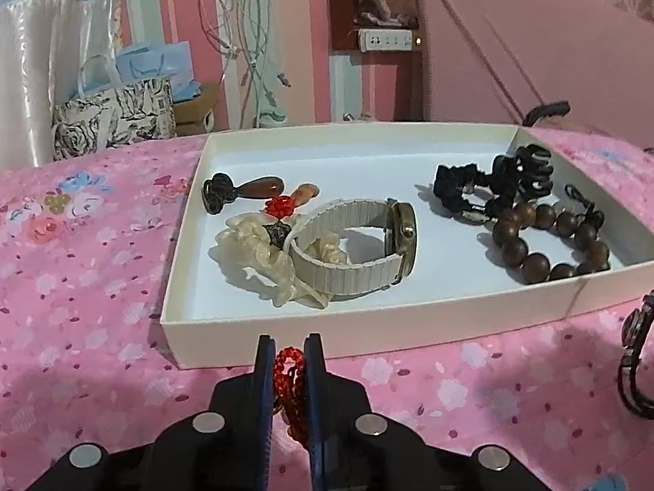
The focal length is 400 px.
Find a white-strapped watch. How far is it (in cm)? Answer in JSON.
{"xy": [336, 279], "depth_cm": 20.0}
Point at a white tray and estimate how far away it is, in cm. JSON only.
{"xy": [326, 158], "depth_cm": 37.0}
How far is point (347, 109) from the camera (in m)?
1.07
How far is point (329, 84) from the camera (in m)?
1.02
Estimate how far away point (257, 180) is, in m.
0.32
